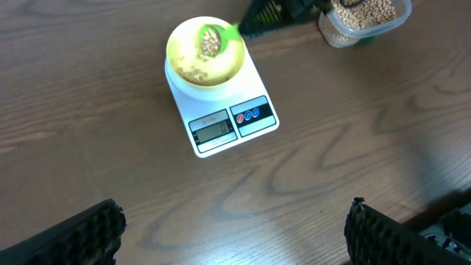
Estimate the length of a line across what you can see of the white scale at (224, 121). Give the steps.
Physical span ≈ 14.9 cm
Edges: (180, 110), (261, 79)
Apparent span = √((261 − 180)² + (110 − 79)²) = 87 px
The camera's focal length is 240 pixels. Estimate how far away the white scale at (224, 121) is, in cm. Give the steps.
Distance = focal length × physical span / apparent span = 240 × 14.9 / 87 = 41.1 cm
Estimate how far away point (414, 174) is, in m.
0.43
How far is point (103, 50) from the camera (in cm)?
42.7
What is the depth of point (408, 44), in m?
0.50
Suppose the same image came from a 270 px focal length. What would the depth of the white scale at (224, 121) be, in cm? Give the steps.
Distance = focal length × physical span / apparent span = 270 × 14.9 / 87 = 46.2 cm
